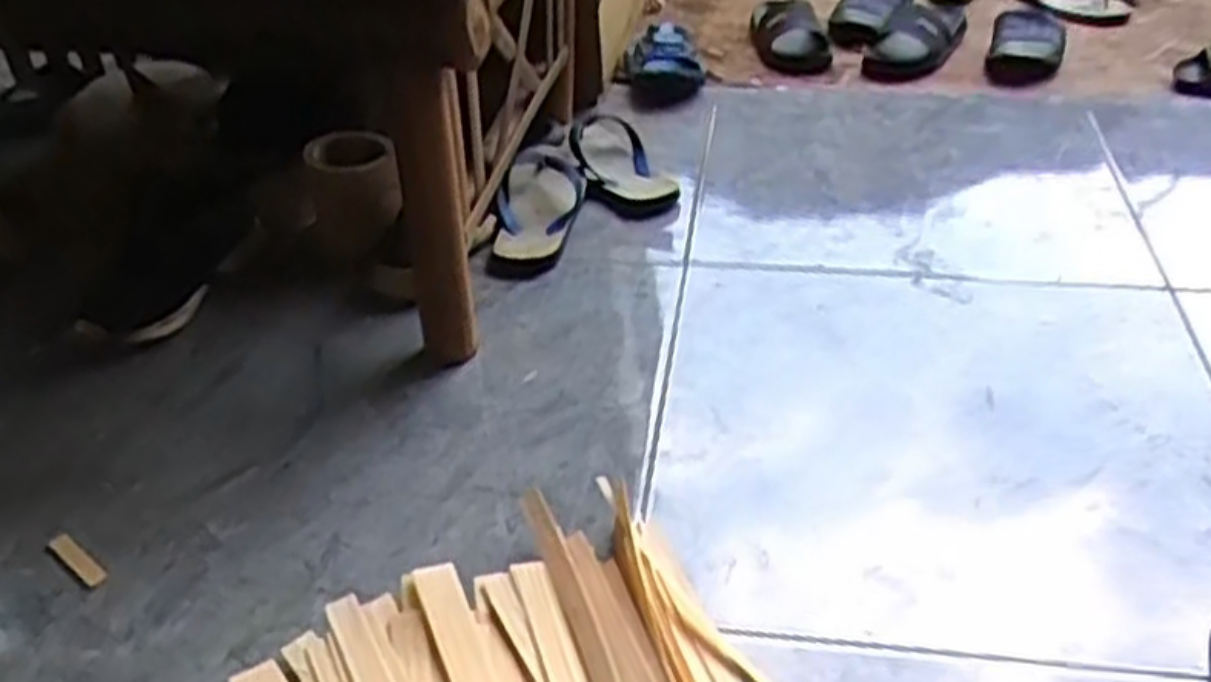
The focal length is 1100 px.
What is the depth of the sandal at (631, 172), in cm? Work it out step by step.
Edges: (578, 120), (655, 215)
True size ≈ 15.3 cm
Size in the image = √((655 - 578)² + (215 - 120)²) = 122 px
Depth = focal length · true size / size in the image = 1100 · 15.3 / 122 = 138.0 cm
